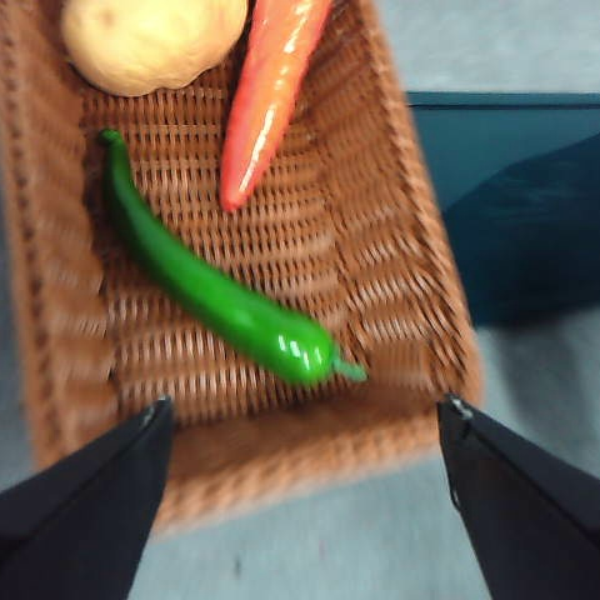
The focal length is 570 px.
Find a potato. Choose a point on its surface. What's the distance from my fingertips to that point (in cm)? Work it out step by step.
Where the fingertips would meet: pixel (307, 415), depth ≈ 13.3 cm
Potato: pixel (151, 41), depth ≈ 27.1 cm
Ahead = object depth - fingertip depth = 27.1 - 13.3 = 13.8 cm
Right of the fingertips ≈ -7.4 cm
Down from the fingertips ≈ -15.0 cm
Total distance = √(ahead² + right² + down²) = √(13.8² + (-7.4)² + (-15.0)²) = 21.7 cm
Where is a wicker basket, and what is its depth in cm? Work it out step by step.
Pixel: (411, 268)
Edges: (13, 270), (442, 226)
Span in pixels = √((442 - 13)² + (270 - 226)²) = 431 px
Real span ≈ 19.9 cm
Depth = focal length × real span / span in pixels = 570 × 19.9 / 431 = 26.3 cm
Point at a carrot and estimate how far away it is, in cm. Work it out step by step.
Pixel: (270, 94)
Edges: (236, 89), (293, 110)
Span in pixels = √((293 - 236)² + (110 - 89)²) = 61 px
Real span ≈ 3.2 cm
Depth = focal length × real span / span in pixels = 570 × 3.2 / 61 = 29.9 cm
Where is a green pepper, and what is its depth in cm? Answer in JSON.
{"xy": [218, 301], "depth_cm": 26.3}
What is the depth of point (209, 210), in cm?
30.7
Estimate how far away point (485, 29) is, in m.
0.446
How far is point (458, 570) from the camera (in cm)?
31.3
